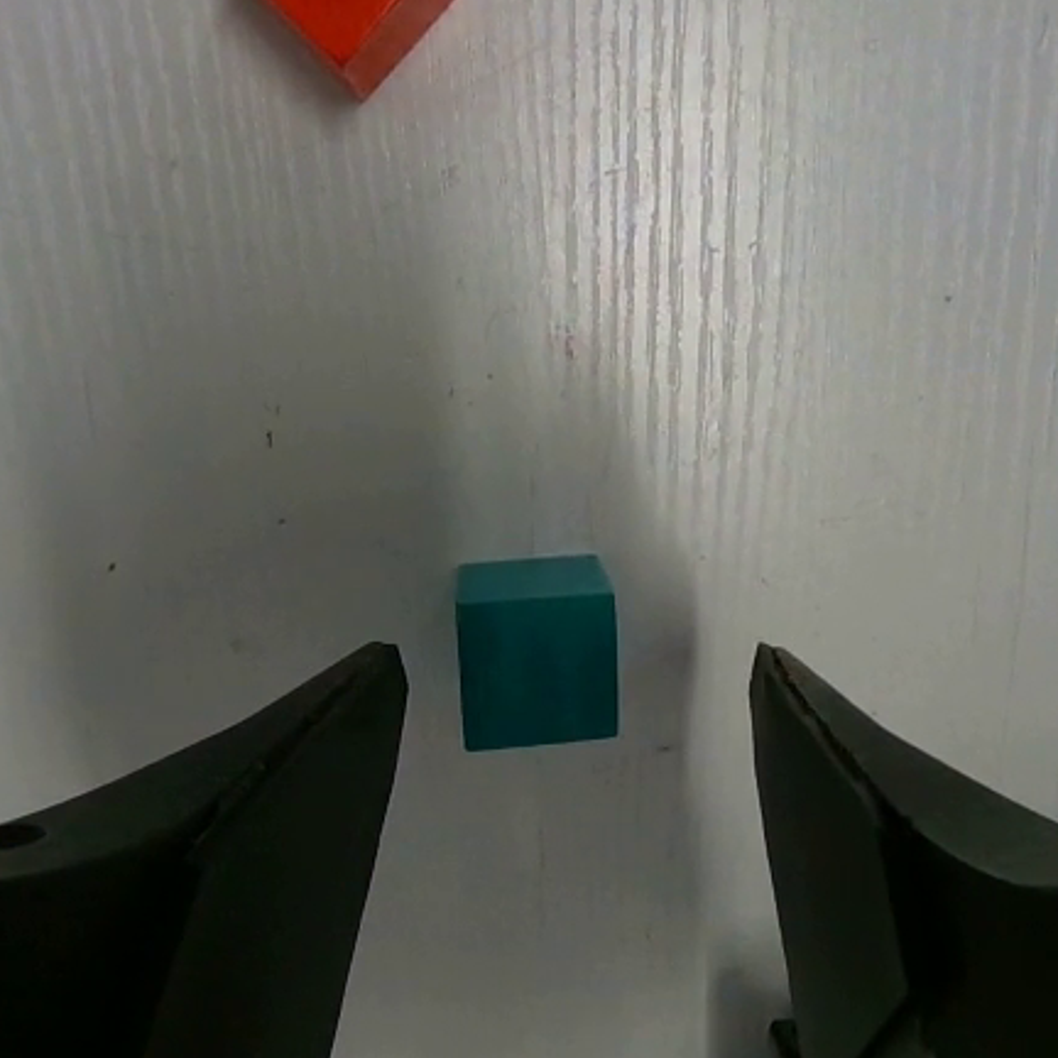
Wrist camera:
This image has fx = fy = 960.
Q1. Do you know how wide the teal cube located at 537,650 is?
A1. 2.5 cm wide.

